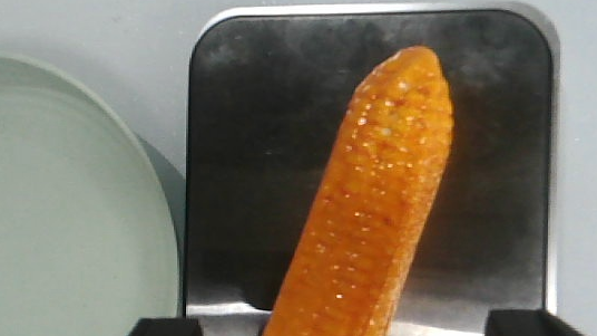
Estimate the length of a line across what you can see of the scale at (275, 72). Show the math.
True size ~ 13.8 cm
Opposite edges: (185, 243), (551, 246)
Size in the image = sqrt((551 - 185)**2 + (246 - 243)**2) = 366 px
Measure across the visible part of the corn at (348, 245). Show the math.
True size ~ 3.6 cm
Opposite edges: (302, 230), (409, 267)
Size in the image = sqrt((409 - 302)**2 + (267 - 230)**2) = 113 px
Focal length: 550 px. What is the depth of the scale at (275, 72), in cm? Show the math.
Distance from the camera = focal length * true size / size in the image = 550 * 13.8 / 366 = 20.7 cm
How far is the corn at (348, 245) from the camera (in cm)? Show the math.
Distance from the camera = focal length * true size / size in the image = 550 * 3.6 / 113 = 17.5 cm
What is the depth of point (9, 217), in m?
0.268
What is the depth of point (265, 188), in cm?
21.4
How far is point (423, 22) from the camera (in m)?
0.204
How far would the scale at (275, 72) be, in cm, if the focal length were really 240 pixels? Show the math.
Distance from the camera = focal length * true size / size in the image = 240 * 13.8 / 366 = 9.0 cm
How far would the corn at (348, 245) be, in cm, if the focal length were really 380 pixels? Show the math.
Distance from the camera = focal length * true size / size in the image = 380 * 3.6 / 113 = 12.1 cm
